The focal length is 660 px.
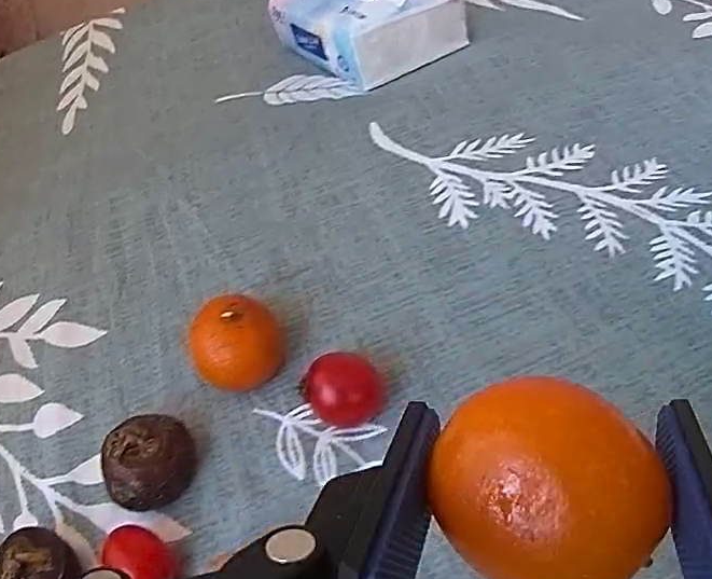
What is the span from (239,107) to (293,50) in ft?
0.273

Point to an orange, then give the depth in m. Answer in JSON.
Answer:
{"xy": [550, 487], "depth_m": 0.093}

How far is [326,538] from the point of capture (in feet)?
0.278

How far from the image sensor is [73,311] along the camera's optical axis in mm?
332

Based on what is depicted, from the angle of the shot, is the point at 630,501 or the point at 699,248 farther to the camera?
the point at 699,248

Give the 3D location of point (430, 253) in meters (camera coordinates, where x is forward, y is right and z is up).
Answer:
(0.308, 0.035, 0.017)

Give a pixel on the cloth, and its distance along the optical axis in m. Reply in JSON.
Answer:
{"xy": [179, 207], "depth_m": 0.371}

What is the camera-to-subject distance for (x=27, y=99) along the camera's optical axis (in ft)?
1.693

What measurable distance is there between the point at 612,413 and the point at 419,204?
242 mm

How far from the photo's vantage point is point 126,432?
0.244 m

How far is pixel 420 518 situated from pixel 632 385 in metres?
0.164

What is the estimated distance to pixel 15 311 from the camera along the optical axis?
34.3 centimetres

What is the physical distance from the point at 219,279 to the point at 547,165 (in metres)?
0.180

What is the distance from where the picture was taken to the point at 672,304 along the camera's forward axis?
0.257m

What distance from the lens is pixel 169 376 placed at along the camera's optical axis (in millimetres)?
289

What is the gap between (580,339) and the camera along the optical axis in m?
0.256

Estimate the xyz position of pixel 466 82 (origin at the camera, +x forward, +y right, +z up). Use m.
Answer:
(0.404, 0.067, 0.132)

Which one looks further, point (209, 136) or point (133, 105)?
point (133, 105)

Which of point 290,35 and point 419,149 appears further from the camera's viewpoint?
point 290,35
